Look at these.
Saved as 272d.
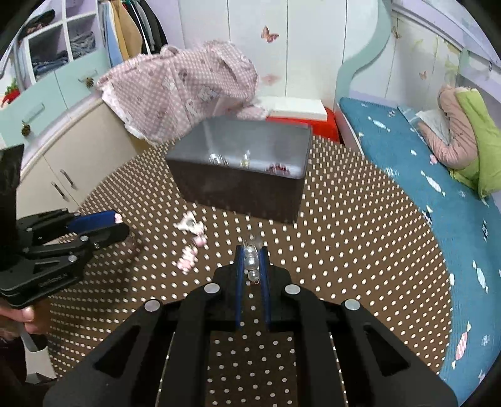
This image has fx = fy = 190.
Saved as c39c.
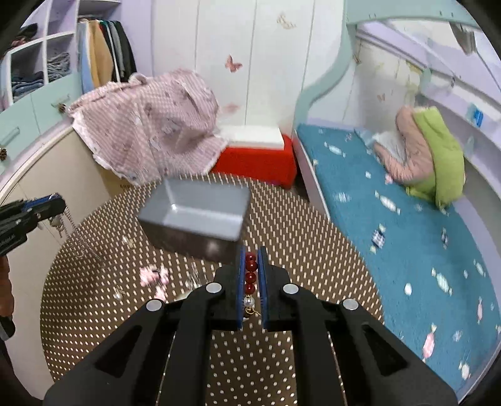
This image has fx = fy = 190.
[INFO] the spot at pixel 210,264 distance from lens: 25.9 cm
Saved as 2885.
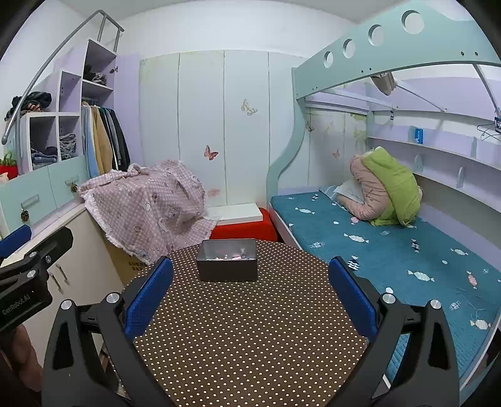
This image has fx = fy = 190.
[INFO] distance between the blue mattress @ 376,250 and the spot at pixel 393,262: 14.1 cm
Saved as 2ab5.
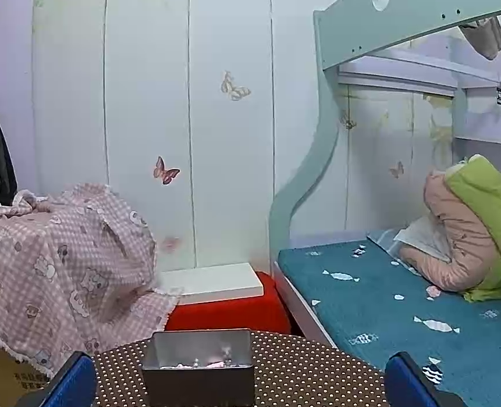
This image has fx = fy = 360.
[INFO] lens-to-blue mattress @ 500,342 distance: 89.1 cm
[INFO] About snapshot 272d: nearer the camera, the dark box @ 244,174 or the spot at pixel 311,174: the dark box @ 244,174
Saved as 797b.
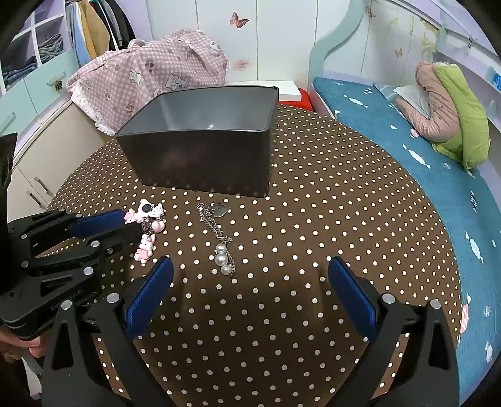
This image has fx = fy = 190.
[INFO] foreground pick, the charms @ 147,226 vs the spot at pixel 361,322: the spot at pixel 361,322
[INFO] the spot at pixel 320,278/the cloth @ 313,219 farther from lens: the cloth @ 313,219
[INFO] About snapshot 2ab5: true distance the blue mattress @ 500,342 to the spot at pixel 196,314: 117.5 cm
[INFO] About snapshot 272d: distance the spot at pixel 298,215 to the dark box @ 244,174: 8.1 cm
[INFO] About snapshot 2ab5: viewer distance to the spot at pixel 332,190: 182.2 cm
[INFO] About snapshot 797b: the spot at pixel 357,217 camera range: 15.3 cm
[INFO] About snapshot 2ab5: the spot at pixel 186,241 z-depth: 173.3 cm
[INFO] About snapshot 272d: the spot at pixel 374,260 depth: 16.3 cm
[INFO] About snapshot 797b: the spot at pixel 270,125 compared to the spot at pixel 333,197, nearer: the spot at pixel 270,125
